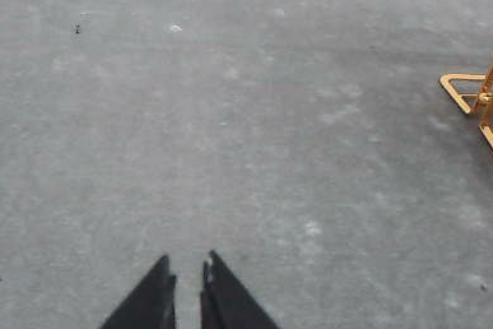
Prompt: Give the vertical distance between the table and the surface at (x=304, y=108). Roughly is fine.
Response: roughly 0 cm

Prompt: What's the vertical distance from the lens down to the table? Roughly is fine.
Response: roughly 20 cm

